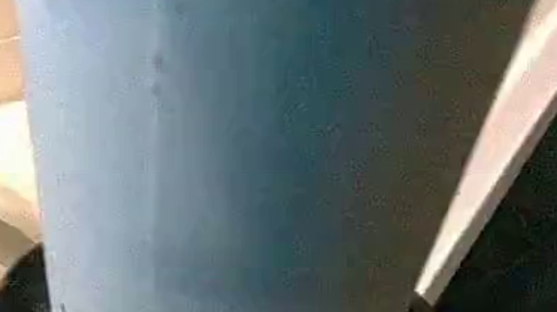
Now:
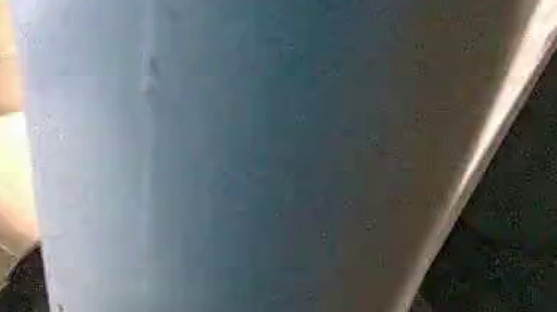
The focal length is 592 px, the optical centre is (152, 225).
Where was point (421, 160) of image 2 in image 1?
on the gripper
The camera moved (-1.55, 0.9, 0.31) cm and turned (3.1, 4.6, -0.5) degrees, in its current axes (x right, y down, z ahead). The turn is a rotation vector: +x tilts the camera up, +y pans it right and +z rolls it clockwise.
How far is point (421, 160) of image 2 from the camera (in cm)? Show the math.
Match in image 1: it moves with the camera, so can't triangulate
Depth ≈ 4.7 cm
